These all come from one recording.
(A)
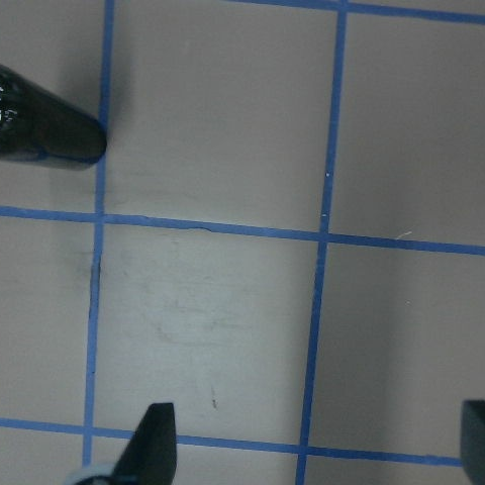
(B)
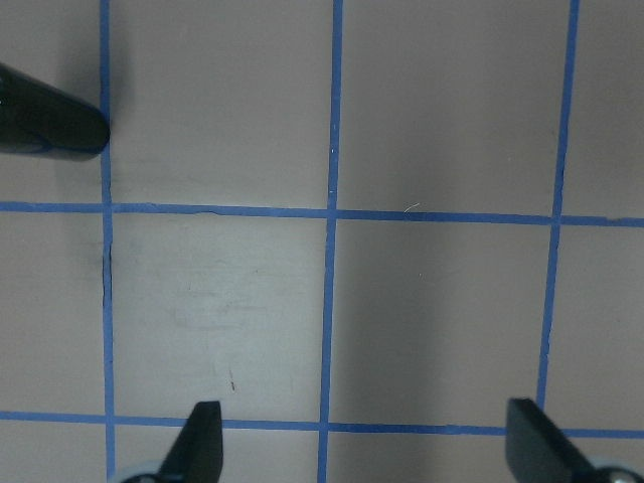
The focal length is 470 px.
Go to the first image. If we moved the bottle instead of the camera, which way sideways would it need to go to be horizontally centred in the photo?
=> right
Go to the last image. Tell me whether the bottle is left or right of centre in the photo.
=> left
